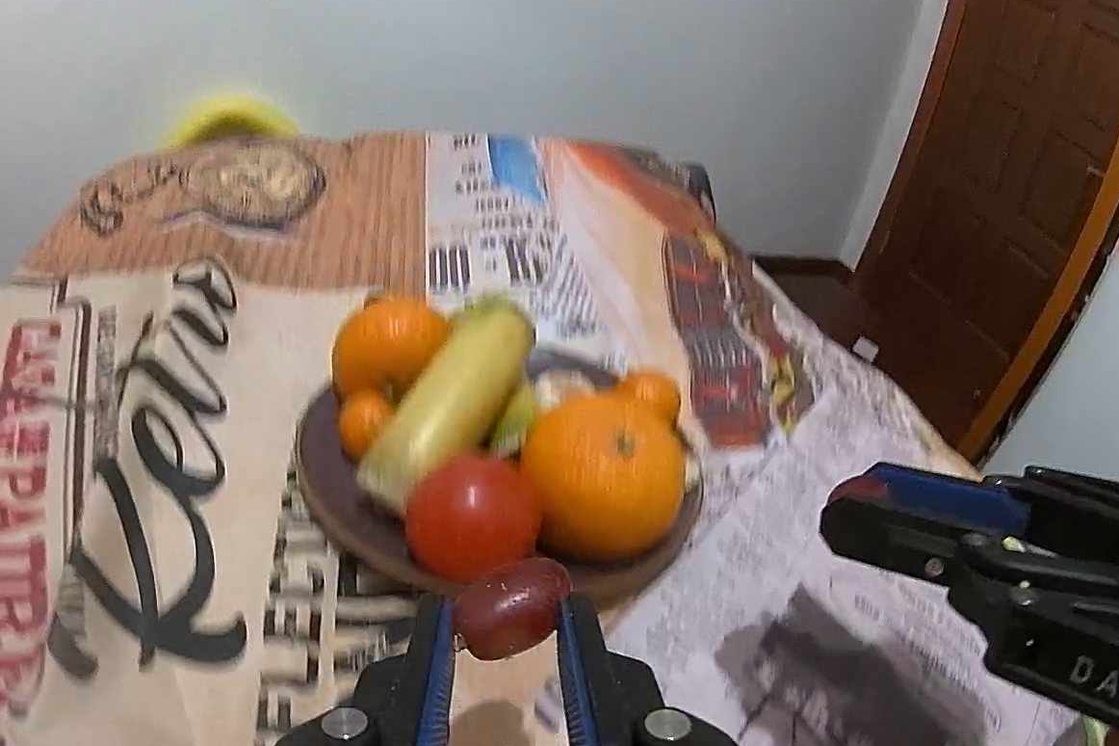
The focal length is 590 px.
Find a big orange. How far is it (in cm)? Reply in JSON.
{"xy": [602, 463], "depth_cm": 21.4}
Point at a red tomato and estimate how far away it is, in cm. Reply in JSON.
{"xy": [473, 515], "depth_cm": 20.0}
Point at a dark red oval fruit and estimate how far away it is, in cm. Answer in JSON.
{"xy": [506, 611], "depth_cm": 12.0}
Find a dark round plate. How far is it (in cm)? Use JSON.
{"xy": [355, 523], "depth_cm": 22.8}
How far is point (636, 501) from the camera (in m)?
0.21
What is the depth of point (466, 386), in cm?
24.6
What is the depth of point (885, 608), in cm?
25.5
